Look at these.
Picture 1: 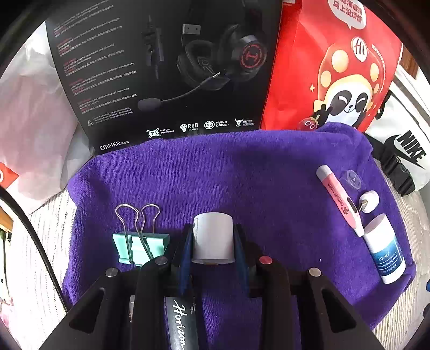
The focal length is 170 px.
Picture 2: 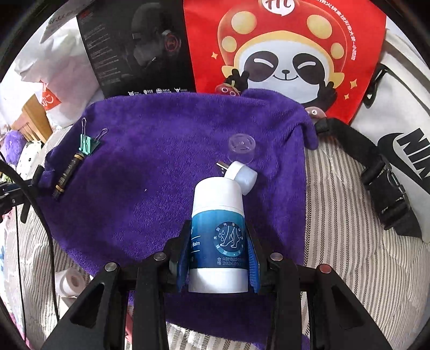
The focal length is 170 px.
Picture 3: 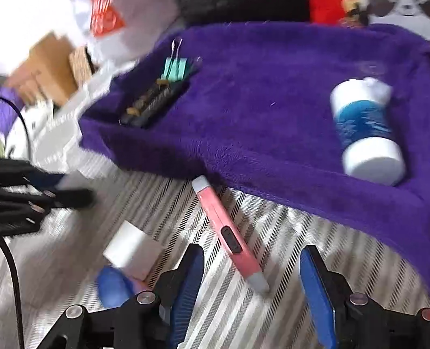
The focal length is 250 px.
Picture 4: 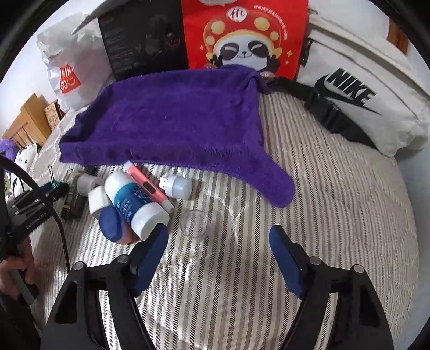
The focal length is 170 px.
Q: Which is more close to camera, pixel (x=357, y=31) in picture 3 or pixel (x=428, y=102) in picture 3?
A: Pixel (x=428, y=102) in picture 3
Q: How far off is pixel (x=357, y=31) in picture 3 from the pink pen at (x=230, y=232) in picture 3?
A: 9.6 inches
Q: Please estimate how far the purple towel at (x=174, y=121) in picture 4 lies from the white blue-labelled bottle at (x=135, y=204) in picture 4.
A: 5.9 inches
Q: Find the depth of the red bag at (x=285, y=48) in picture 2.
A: 4.7 inches
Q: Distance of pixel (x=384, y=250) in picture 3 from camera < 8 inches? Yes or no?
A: Yes
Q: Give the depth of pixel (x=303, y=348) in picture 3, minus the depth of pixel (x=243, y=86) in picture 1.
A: -1.6 inches
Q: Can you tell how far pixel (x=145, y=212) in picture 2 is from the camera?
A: 5.5 inches
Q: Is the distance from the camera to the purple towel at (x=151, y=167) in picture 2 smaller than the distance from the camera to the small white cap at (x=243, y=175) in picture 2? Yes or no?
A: No
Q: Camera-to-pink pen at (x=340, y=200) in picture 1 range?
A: 5.2 inches
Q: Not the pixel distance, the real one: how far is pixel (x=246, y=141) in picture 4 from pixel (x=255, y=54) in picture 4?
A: 8.9 inches
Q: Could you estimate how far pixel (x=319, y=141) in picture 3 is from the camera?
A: 6.7 inches
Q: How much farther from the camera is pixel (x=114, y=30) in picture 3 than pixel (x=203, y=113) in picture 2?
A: 6.2 inches
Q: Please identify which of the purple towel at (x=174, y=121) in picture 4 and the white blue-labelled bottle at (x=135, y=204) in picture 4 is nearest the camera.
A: The white blue-labelled bottle
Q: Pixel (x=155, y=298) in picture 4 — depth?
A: 4.6 inches
